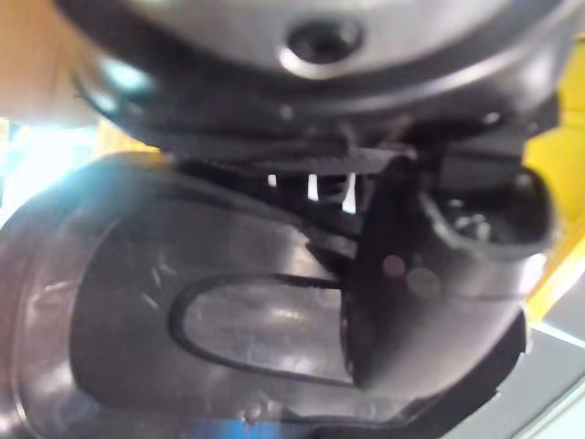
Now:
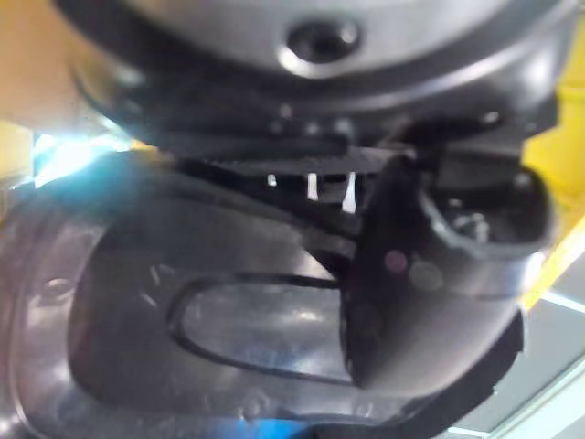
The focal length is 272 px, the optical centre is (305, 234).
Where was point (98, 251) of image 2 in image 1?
moved
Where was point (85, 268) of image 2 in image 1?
moved
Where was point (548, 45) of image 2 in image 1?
on the gripper
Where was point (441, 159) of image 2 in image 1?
on the gripper
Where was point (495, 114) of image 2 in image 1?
on the gripper
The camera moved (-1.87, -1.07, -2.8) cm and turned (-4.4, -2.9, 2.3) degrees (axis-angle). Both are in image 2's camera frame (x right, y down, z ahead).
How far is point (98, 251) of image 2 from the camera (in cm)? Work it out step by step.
Same point in image 1: it moved, so can't triangulate
Estimated depth ≈ 8.5 cm
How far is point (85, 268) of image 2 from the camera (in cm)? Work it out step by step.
Same point in image 1: it moved, so can't triangulate
Estimated depth ≈ 8.6 cm
